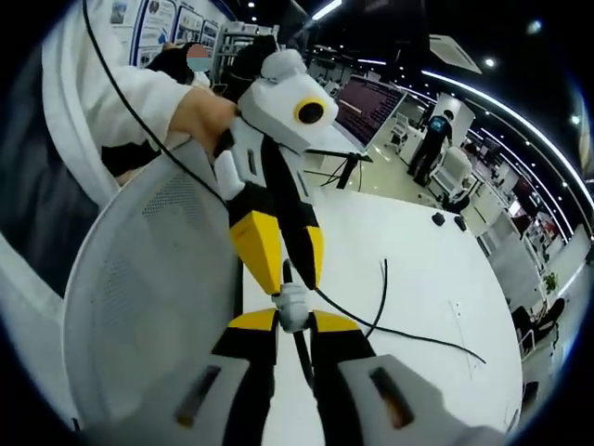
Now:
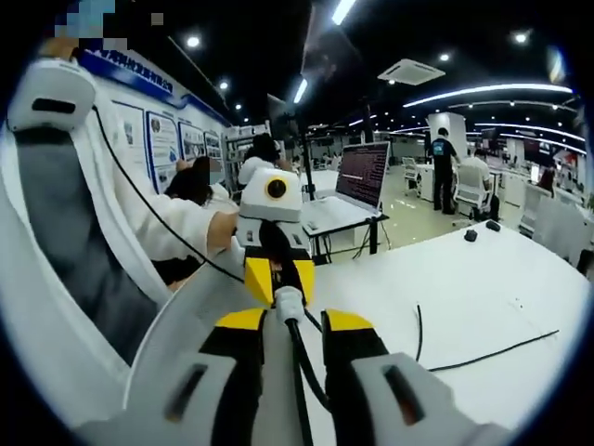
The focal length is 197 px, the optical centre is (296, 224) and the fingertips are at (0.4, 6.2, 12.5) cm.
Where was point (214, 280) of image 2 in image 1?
[168, 175]
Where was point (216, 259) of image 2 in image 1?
[177, 150]
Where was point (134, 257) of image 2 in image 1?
[78, 149]
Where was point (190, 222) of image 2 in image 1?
[155, 97]
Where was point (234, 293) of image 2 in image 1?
[190, 192]
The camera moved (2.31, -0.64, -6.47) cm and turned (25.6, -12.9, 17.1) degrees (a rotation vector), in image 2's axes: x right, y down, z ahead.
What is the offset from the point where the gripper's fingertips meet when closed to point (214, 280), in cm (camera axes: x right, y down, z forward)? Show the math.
In image 1: (168, 175)
Lens distortion: too large to triangulate
Depth by eye: about 29.1 cm
Right of the camera: about -13.4 cm
Down from the camera: about 9.1 cm
From the fingertips = (right, down, depth) - fingertips = (-13.4, 9.1, 29.1) - (0.4, 6.2, 12.5) = (-13.8, 2.9, 16.6) cm
Between the fingers? no
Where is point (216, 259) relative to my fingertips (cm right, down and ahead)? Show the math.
In image 1: (177, 150)
Lens distortion: too large to triangulate
Depth by eye: about 32.4 cm
Right of the camera: about -14.2 cm
Down from the camera: about 6.3 cm
From the fingertips = (right, down, depth) - fingertips = (-14.2, 6.3, 32.4) - (0.4, 6.2, 12.5) = (-14.6, 0.1, 19.9) cm
Between the fingers? no
